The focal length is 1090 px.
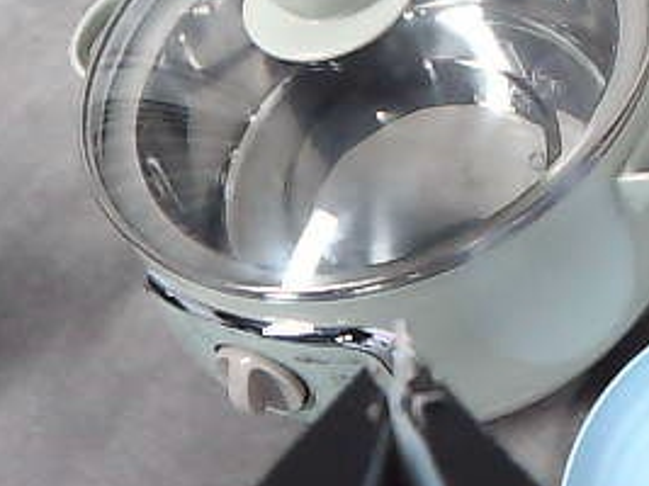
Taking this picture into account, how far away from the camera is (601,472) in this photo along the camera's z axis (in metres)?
0.435

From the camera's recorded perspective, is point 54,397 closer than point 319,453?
No

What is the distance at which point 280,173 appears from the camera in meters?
0.528

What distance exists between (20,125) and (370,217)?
0.871 feet

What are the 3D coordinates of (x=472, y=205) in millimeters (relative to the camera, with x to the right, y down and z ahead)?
(68, -17, 499)

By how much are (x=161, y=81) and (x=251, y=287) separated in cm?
12.9

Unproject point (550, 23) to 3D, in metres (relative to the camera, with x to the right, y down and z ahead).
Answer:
(0.102, -0.099, 0.484)

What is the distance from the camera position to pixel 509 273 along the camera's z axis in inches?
14.98

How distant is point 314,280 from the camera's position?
384 millimetres

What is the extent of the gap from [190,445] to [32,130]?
0.827 ft

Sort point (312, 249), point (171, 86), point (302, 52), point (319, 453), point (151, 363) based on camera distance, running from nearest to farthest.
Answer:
1. point (319, 453)
2. point (302, 52)
3. point (171, 86)
4. point (312, 249)
5. point (151, 363)

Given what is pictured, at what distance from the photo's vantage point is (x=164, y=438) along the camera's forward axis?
1.734 feet

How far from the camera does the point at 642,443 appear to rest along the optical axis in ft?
1.440

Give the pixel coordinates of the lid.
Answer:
(377, 61)

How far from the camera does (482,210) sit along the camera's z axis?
0.493 meters

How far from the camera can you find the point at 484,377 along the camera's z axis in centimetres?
42.2

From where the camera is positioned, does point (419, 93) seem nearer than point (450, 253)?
No

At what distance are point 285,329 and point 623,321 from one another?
14.3 centimetres

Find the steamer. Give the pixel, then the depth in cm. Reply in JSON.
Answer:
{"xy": [572, 256], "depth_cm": 39.0}
